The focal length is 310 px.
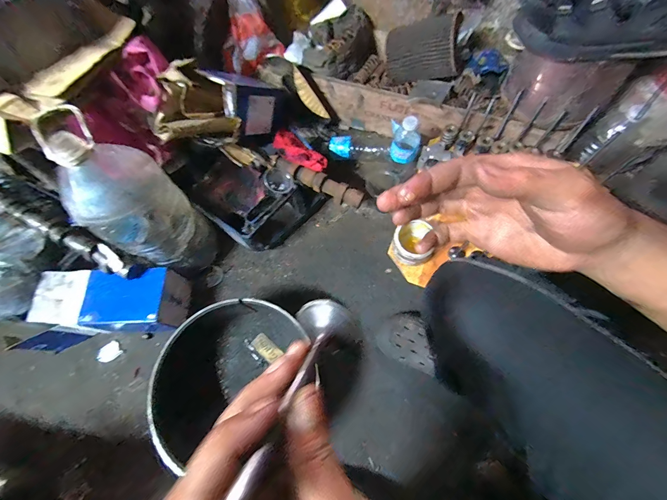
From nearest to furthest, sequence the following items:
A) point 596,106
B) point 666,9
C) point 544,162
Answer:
point 544,162, point 666,9, point 596,106

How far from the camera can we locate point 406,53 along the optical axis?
0.753 m

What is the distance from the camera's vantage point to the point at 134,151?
0.545 meters

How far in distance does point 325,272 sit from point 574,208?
63.1 cm

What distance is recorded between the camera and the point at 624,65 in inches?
20.81

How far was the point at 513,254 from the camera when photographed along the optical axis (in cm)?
24.4

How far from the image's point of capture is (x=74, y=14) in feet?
1.729

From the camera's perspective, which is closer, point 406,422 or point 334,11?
point 406,422

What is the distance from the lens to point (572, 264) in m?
0.226

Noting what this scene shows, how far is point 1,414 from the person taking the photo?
0.720m

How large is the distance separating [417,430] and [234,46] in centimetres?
103.3

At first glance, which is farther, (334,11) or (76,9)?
(334,11)

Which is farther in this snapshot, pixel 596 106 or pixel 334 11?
pixel 334 11

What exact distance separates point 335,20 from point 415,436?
3.420 feet

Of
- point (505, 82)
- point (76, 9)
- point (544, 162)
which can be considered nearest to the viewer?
point (544, 162)

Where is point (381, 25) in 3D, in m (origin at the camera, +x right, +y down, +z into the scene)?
(0.128, -0.599, 0.823)

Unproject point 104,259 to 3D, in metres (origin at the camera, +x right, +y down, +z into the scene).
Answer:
(-0.495, 0.021, 0.665)

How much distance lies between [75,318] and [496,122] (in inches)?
41.56

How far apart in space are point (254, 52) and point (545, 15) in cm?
65.3

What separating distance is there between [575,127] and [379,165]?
454 millimetres

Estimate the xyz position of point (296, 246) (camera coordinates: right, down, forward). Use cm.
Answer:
(-9.7, -1.0, 81.7)

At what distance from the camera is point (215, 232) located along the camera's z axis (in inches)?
31.74

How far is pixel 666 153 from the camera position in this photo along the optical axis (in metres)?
0.861
